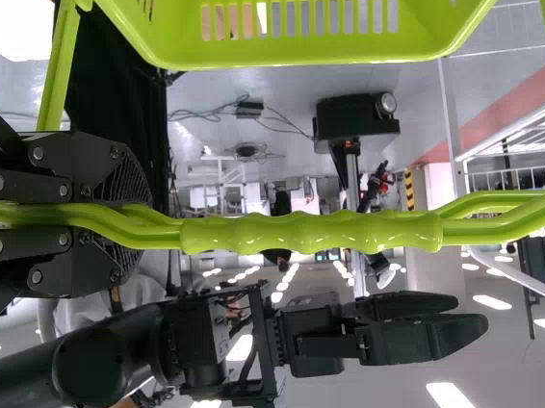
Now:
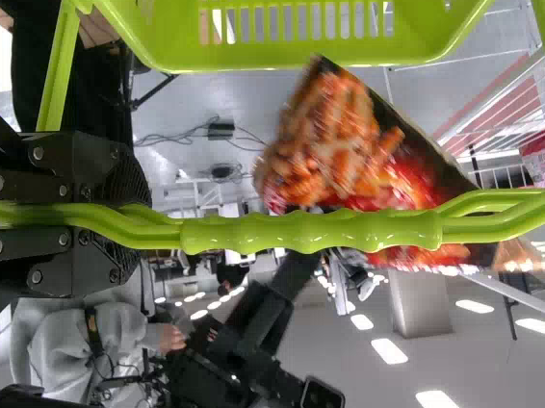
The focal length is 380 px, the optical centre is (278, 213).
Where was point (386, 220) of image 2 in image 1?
moved
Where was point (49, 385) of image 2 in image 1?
hidden
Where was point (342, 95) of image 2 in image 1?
moved
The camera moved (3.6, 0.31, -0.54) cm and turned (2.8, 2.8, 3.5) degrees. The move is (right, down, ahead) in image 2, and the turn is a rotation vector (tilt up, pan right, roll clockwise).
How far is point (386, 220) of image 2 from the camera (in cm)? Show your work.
In image 1: it moved, so can't triangulate
Estimated depth ≈ 12.9 cm
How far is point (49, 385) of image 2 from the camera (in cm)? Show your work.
In image 1: hidden, so can't triangulate
Estimated depth ≈ 121.2 cm
